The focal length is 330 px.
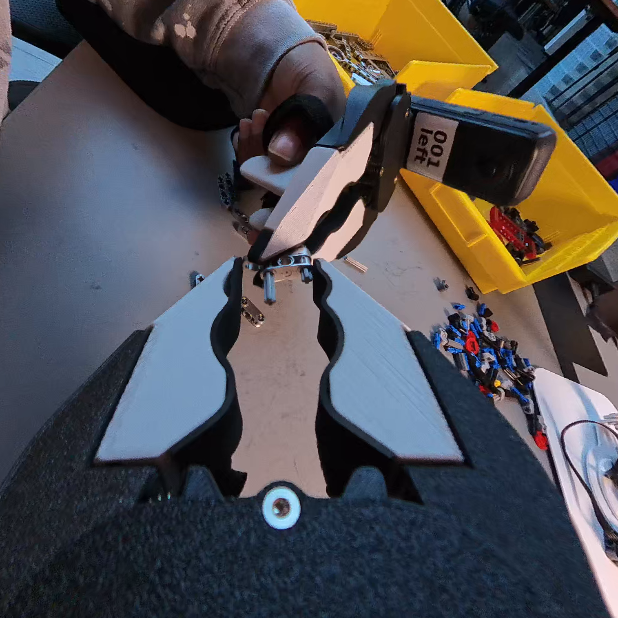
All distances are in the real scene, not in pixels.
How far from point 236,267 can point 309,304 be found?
0.459 ft

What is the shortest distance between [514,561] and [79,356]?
187mm

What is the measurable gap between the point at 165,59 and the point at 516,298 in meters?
0.468

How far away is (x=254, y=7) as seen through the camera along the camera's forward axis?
8.80 inches

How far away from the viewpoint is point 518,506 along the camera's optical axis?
61 mm

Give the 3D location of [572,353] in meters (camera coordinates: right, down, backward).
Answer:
(0.331, 0.056, -0.457)

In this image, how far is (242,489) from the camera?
18.1 centimetres

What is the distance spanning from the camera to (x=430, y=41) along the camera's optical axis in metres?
0.510

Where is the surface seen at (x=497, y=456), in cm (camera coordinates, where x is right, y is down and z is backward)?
(3.6, 2.8, -6.8)

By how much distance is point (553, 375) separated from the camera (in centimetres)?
40.0

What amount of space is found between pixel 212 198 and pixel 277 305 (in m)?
0.100

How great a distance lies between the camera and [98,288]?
0.180 m

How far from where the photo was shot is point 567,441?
1.170ft

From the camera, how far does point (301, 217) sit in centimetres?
14.5

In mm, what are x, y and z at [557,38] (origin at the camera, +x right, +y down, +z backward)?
(3248, -3624, -4575)

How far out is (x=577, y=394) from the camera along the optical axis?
0.409 m
